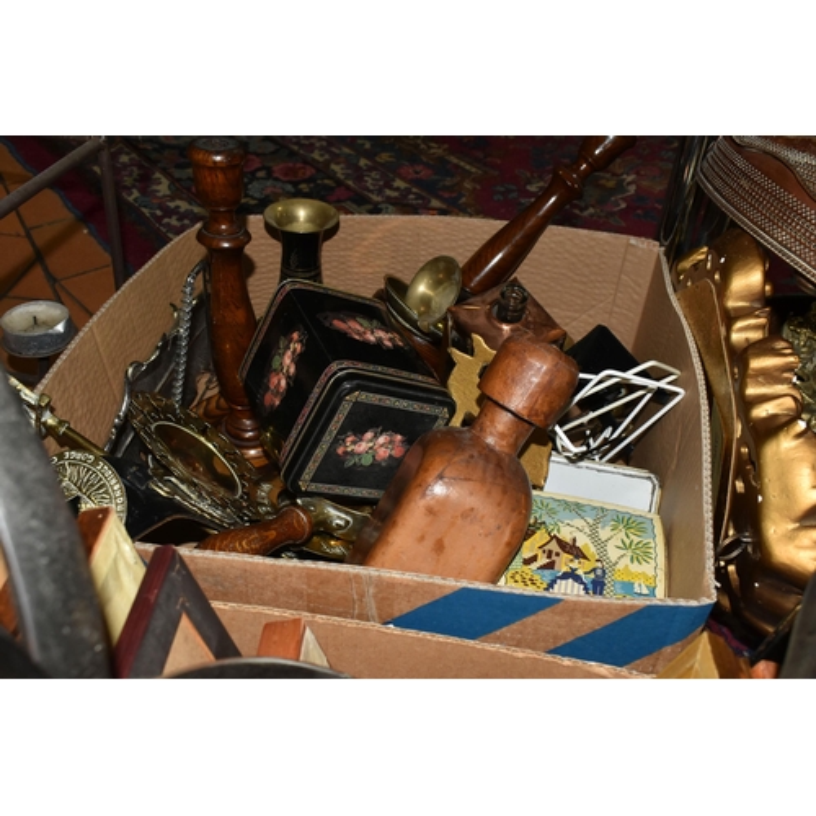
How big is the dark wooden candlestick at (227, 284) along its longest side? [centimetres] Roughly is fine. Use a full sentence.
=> Based on the photo, the length of the dark wooden candlestick at (227, 284) is estimated at 28 cm.
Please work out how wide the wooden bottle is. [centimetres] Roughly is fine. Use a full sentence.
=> The true width of the wooden bottle is 9 cm.
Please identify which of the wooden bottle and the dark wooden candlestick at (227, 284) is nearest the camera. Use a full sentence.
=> Checking the wooden bottle against the dark wooden candlestick at (227, 284), the one with less depth is the wooden bottle.
